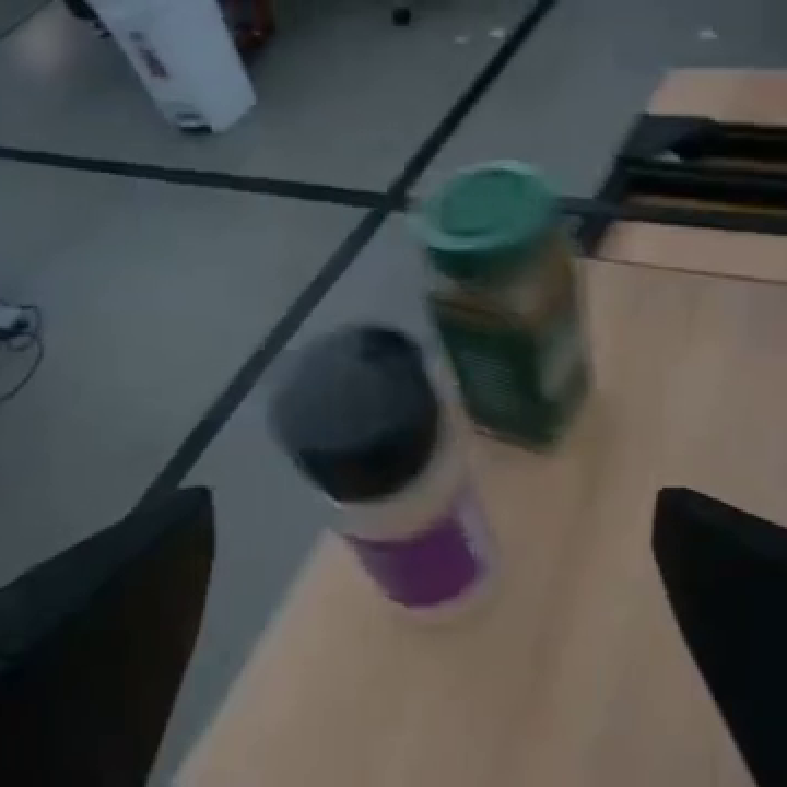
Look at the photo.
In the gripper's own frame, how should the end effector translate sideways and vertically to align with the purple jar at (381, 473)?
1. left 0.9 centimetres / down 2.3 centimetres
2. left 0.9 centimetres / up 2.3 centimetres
1
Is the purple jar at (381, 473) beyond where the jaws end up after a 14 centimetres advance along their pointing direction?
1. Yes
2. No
2
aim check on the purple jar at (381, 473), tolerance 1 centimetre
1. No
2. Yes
1
